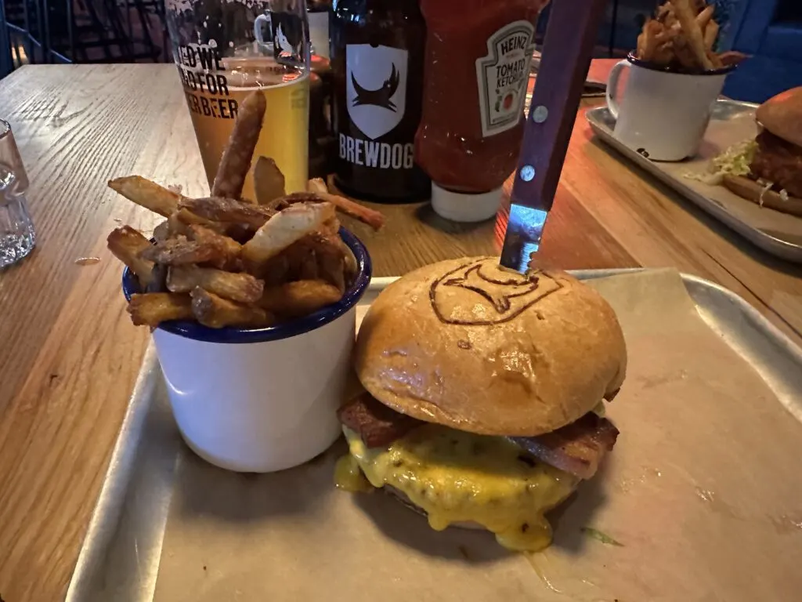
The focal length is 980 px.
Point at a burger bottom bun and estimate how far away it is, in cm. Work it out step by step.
Pixel: (423, 511)
Edges: (381, 488), (485, 530)
Apparent span = sqrt((485 - 381)**2 + (530 - 488)**2) = 112 px
Physical span ~ 4.7 cm
Distance from the camera = focal length * physical span / apparent span = 980 * 4.7 / 112 = 41.1 cm
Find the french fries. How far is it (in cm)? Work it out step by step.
Pixel: (237, 244)
Edges: (120, 259), (381, 225)
Apparent span = sqrt((381 - 120)**2 + (259 - 225)**2) = 263 px
Physical span ~ 10.0 cm
Distance from the camera = focal length * physical span / apparent span = 980 * 10.0 / 263 = 37.3 cm
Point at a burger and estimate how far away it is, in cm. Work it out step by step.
Pixel: (482, 397)
Edges: (352, 491), (593, 291)
Apparent span = sqrt((593 - 352)**2 + (491 - 291)**2) = 313 px
Physical span ~ 13.0 cm
Distance from the camera = focal length * physical span / apparent span = 980 * 13.0 / 313 = 40.7 cm
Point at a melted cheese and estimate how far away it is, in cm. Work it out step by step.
Pixel: (465, 482)
Edges: (349, 448), (557, 504)
Apparent span = sqrt((557 - 349)**2 + (504 - 448)**2) = 215 px
Physical span ~ 8.8 cm
Distance from the camera = focal length * physical span / apparent span = 980 * 8.8 / 215 = 40.1 cm
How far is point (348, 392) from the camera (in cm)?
43.6
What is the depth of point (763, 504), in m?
0.417
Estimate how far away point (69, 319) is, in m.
0.501
